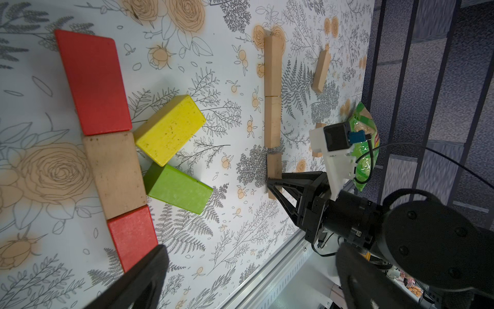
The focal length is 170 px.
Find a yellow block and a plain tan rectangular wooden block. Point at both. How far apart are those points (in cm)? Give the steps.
Yellow block: pixel (163, 134), depth ~ 14.7 cm
Plain tan rectangular wooden block: pixel (110, 148), depth ~ 12.4 cm
Offset across the image ~ 2.9 cm
Depth offset = 14.7 - 12.4 = 2.3 cm
Straight-line distance = sqrt(offset across the image**2 + depth offset**2) = sqrt(2.9**2 + 2.3**2) = 3.7 cm
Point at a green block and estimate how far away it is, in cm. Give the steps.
Pixel: (170, 186)
Opposite edges: (146, 173), (205, 205)
Span in pixels = sqrt((205 - 146)**2 + (205 - 173)**2) = 67 px
Physical span ~ 6.5 cm
Depth = focal length * physical span / span in pixels = 170 * 6.5 / 67 = 16.5 cm
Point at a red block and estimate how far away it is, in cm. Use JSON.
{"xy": [90, 57], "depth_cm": 10.9}
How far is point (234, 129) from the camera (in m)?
0.238
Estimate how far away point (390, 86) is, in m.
0.611
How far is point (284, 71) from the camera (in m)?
0.291
